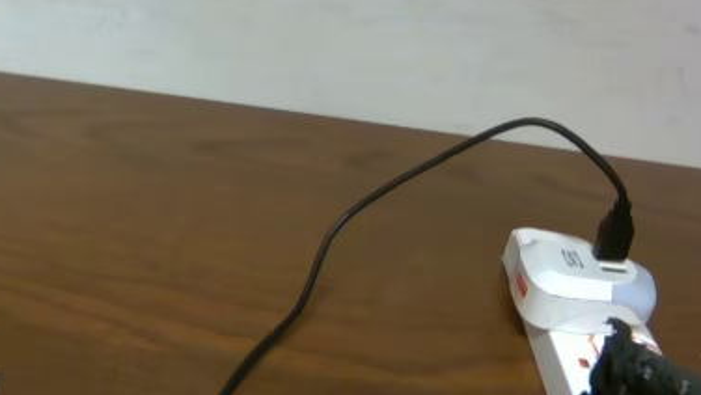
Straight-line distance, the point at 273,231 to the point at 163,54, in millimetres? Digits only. 261
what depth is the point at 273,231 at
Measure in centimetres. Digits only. 42.6
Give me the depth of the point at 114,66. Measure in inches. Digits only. 23.1
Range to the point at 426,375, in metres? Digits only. 0.332
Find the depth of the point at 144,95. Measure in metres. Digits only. 0.591
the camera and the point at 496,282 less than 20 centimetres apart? No.
